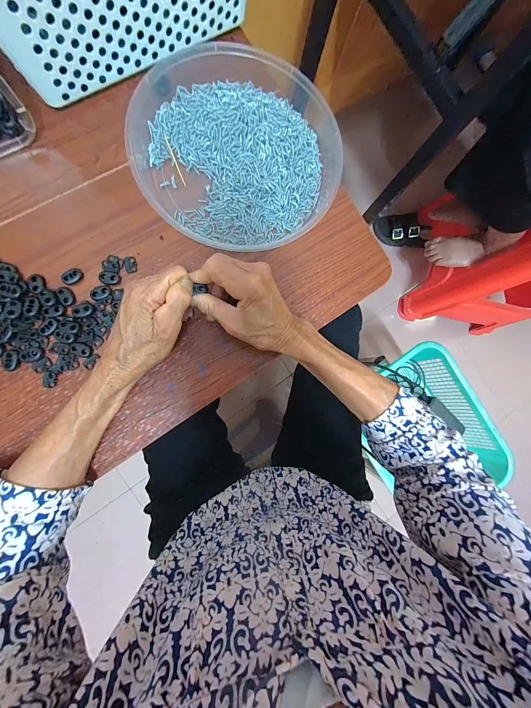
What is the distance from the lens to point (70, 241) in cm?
29.0

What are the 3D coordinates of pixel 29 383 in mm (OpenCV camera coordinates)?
(-253, 32, 274)

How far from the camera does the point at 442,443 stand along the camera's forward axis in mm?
265

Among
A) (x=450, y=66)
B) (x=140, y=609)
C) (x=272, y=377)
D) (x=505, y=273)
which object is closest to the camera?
(x=140, y=609)

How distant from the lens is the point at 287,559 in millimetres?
259

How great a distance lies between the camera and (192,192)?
0.312 m

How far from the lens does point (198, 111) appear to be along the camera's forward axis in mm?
308

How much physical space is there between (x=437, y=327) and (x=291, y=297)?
40.16 inches

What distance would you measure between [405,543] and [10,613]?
32.5 cm

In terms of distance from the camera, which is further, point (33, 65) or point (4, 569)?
point (33, 65)

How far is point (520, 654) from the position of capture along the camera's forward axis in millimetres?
149

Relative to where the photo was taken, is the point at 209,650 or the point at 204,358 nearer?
the point at 209,650

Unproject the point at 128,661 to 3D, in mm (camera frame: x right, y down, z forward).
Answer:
(-105, 237, 196)

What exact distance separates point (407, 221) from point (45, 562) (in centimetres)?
120.5

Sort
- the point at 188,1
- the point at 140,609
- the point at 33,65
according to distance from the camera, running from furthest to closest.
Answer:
the point at 188,1, the point at 33,65, the point at 140,609

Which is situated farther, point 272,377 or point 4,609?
point 272,377

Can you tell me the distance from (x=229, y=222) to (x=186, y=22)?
23.5 cm

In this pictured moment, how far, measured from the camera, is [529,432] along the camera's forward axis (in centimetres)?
132.4

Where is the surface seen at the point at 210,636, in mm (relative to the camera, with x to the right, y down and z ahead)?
(-42, 219, 198)

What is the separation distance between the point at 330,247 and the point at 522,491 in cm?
193.1

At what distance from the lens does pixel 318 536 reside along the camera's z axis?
0.270 meters

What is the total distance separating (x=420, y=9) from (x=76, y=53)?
2.361 feet

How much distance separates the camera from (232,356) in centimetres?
30.4
